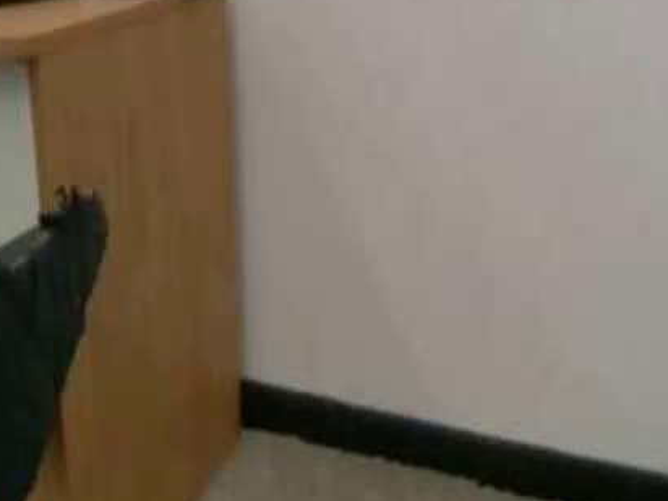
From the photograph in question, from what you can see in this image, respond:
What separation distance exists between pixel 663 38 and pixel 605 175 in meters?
0.12

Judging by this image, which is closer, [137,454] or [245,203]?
[137,454]

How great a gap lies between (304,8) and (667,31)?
1.284 feet

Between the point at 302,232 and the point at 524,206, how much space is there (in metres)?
0.27

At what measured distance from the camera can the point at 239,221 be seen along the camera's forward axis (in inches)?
39.12

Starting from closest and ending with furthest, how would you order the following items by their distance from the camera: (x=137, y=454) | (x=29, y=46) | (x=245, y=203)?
1. (x=29, y=46)
2. (x=137, y=454)
3. (x=245, y=203)

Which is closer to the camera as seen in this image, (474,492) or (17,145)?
(17,145)

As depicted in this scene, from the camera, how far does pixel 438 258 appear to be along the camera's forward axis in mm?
913

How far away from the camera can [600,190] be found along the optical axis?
828mm

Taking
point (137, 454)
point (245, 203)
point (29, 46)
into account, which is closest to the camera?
point (29, 46)

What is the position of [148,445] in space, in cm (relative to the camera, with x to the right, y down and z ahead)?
(-19.4, 15.3, 83.6)

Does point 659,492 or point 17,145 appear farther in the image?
point 659,492

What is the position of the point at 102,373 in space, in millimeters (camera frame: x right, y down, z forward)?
(-217, 87, 752)

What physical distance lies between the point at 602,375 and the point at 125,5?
1.919 ft

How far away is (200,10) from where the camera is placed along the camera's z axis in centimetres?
85.4

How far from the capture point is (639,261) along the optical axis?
83.0 centimetres

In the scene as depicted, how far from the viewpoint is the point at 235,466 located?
0.99 m

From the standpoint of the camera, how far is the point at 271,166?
0.96 meters

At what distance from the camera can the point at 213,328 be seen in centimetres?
94.4

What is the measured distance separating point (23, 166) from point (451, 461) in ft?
1.83

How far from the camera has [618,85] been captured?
2.607 ft

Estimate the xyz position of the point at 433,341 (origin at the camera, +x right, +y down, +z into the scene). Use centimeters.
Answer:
(11.9, 8.1, 94.1)

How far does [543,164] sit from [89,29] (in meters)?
0.47
